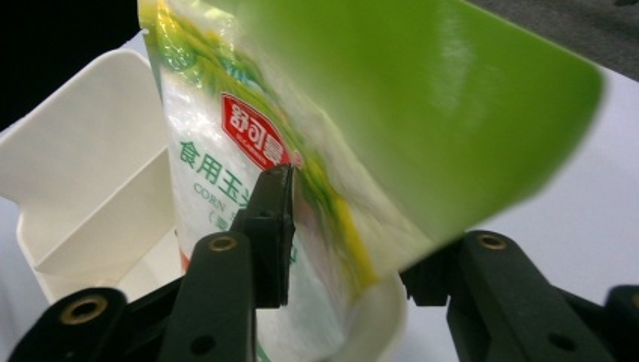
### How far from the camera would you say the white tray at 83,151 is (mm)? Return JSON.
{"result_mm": 227}

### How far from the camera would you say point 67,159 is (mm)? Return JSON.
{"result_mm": 222}

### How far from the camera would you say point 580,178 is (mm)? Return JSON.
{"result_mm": 204}

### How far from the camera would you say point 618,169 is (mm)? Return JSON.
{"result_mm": 201}

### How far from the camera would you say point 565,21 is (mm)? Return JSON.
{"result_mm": 922}

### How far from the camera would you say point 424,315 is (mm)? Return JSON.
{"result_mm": 192}

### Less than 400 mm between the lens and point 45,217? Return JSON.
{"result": true}

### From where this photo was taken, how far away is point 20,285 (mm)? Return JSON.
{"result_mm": 264}

